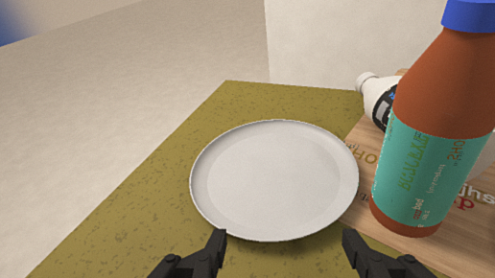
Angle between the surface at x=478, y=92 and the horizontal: 65 degrees
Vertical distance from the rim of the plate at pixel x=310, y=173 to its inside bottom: 10mm
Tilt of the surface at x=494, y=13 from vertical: 0 degrees
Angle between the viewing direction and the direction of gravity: 53 degrees
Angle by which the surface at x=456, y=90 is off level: 65 degrees
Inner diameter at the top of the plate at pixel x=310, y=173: 167mm
